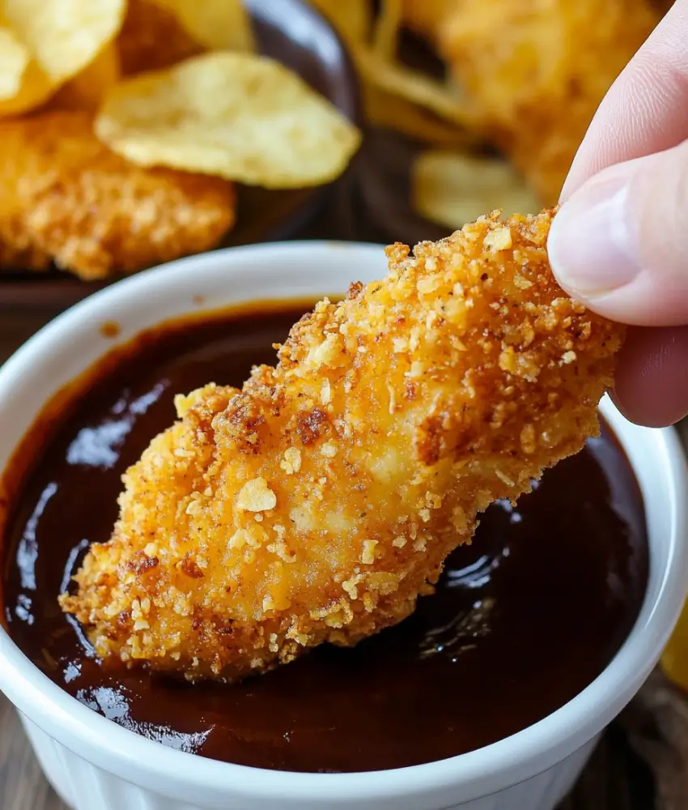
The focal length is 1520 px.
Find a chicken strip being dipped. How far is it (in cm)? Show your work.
Location: (348, 458)
Endpoints: (97, 653), (562, 292)
Apparent size = √((562 − 97)² + (653 − 292)²) = 589 px
Real size ≈ 7.3 cm
Distance = focal length × real size ÷ apparent size = 1520 × 7.3 ÷ 589 = 18.8 cm
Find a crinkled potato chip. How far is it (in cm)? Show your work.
Location: (229, 122)
Endpoints: (103, 105), (358, 139)
Apparent size = √((358 − 103)² + (139 − 105)²) = 257 px
Real size ≈ 5.2 cm
Distance = focal length × real size ÷ apparent size = 1520 × 5.2 ÷ 257 = 30.8 cm
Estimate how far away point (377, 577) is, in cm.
18.9
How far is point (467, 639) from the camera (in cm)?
20.3
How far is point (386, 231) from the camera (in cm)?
32.8
